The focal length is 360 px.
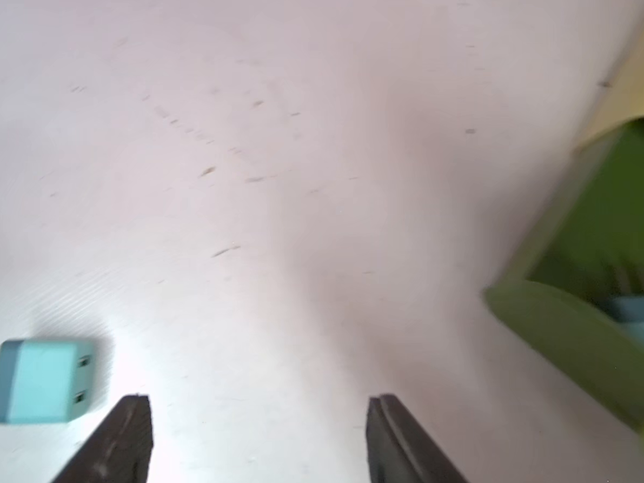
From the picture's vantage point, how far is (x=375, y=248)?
0.25 metres

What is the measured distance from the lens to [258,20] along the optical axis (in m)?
0.28

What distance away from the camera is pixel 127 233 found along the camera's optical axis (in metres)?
0.23

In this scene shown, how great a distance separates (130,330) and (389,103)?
23.4cm

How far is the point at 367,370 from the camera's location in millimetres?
233

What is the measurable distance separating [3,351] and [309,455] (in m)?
0.18

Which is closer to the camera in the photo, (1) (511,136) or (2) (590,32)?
(1) (511,136)

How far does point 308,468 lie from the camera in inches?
8.53

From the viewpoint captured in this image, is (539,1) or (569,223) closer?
(569,223)

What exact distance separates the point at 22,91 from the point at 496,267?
0.36m

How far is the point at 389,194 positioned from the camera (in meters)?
0.26

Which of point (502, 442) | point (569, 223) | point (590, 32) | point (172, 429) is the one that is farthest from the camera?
point (590, 32)

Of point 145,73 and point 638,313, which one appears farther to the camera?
point 145,73

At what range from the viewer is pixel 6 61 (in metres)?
0.25

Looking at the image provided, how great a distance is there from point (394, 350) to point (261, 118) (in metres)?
0.17

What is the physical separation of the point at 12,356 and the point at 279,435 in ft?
0.51

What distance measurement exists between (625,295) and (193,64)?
32.9 centimetres

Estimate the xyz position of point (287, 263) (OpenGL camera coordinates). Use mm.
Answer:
(-24, -13, -240)

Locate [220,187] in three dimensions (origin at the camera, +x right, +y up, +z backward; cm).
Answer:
(-7.2, 3.5, -24.6)

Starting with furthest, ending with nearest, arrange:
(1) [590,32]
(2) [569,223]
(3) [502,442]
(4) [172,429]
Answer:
1. (1) [590,32]
2. (2) [569,223]
3. (3) [502,442]
4. (4) [172,429]

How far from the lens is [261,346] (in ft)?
0.74

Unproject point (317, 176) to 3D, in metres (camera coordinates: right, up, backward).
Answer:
(-0.005, 0.043, -0.257)

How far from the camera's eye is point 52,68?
0.826 ft
